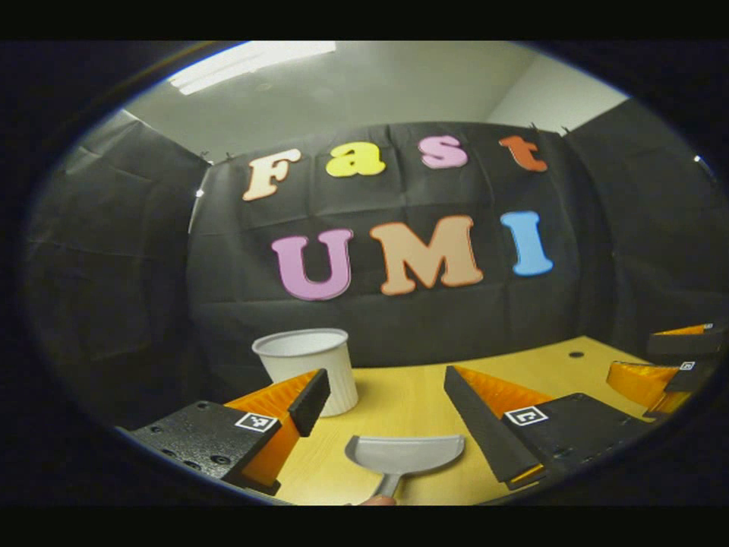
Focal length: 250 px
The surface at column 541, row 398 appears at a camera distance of 0.076 m.
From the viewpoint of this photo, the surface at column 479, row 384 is 0.107 m away.
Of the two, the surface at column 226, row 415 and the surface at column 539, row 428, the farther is the surface at column 226, row 415.
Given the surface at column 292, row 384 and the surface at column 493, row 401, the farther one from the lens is the surface at column 292, row 384.
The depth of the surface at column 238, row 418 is 0.068 m.
